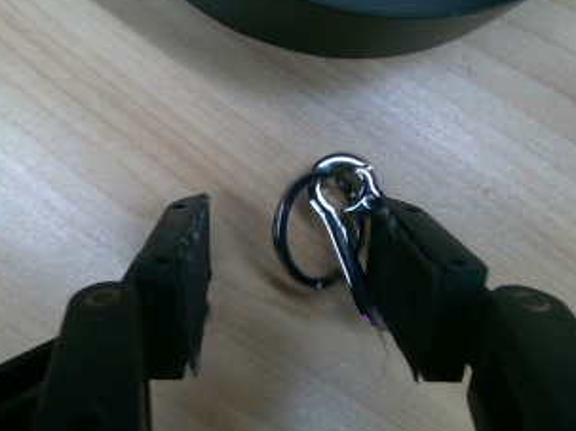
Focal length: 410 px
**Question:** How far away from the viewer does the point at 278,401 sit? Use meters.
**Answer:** Its depth is about 0.116 m.

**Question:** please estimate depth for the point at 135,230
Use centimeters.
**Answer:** It's roughly 10.6 cm from the lens.

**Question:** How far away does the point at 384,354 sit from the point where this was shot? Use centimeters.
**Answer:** Its depth is about 12.0 cm.

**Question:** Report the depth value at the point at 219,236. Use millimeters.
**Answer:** It's about 110 mm away.

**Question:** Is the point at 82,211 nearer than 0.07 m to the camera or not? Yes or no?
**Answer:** no

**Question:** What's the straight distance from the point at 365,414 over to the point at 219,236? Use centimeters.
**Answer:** They're about 6.7 cm apart.

